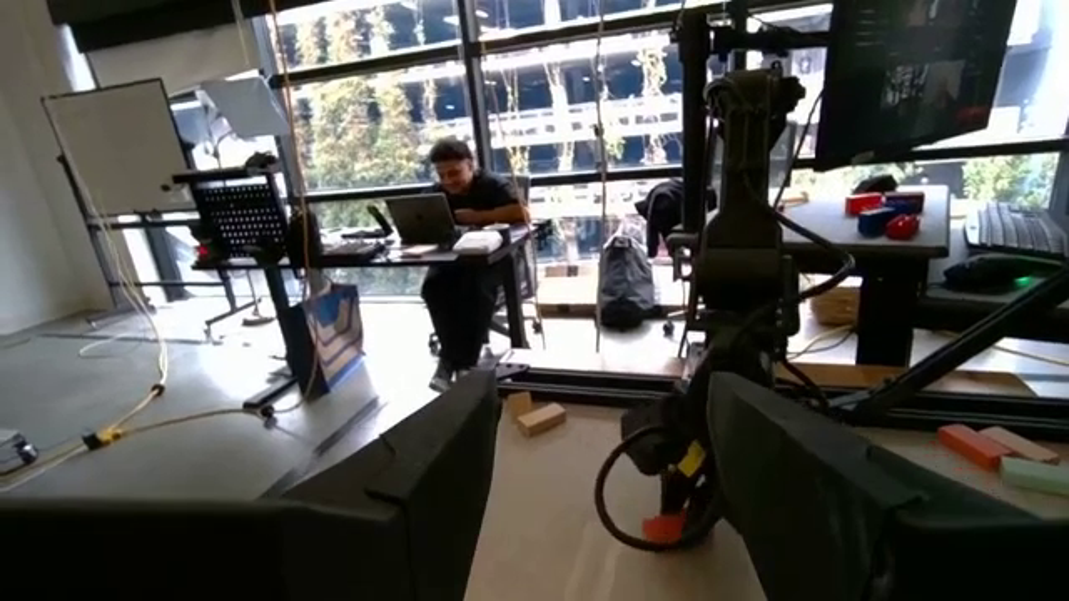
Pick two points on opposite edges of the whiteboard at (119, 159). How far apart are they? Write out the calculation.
True span ≈ 81.1 cm
Edge pixels: (107, 87), (129, 212)
Apparent span = √((129 − 107)² + (212 − 87)²) = 127 px
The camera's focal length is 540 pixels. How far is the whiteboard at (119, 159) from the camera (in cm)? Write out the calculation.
Depth = focal length × true span ÷ apparent span = 540 × 81.1 ÷ 127 = 344.8 cm
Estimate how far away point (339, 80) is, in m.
3.492
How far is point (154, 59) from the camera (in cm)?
379.7
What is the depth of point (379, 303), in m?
3.710
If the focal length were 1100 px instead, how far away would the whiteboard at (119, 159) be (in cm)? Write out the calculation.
Depth = focal length × true span ÷ apparent span = 1100 × 81.1 ÷ 127 = 702.4 cm
